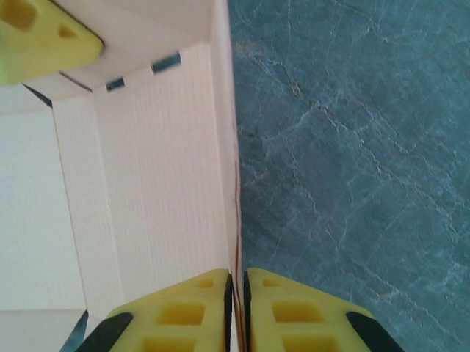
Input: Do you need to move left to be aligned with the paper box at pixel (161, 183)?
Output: Yes
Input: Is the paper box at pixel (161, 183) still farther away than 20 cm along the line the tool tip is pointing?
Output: No
